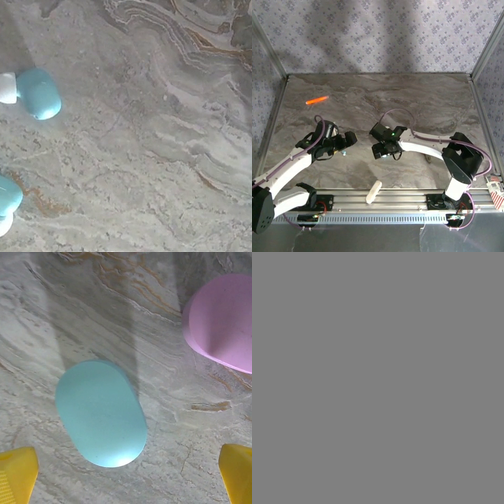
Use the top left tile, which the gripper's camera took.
**Question:** Give the depth of the point at (16, 55) relative to the camera. (Unit: inches) Number only.
**Answer:** 6.1

**Question:** Give the depth of the point at (200, 17) relative to the camera. (Unit: inches) Number only.
**Answer:** 7.7

**Question:** Give the depth of the point at (169, 42) relative to the camera. (Unit: inches) Number only.
**Answer:** 7.4

**Question:** Give the depth of the point at (246, 69) relative to the camera. (Unit: inches) Number only.
**Answer:** 8.5

**Question:** Give the depth of the point at (48, 59) relative to the camera. (Unit: inches) Number only.
**Answer:** 6.3

**Question:** Give the depth of the point at (94, 142) relative to the camera. (Unit: inches) Number only.
**Answer:** 6.9

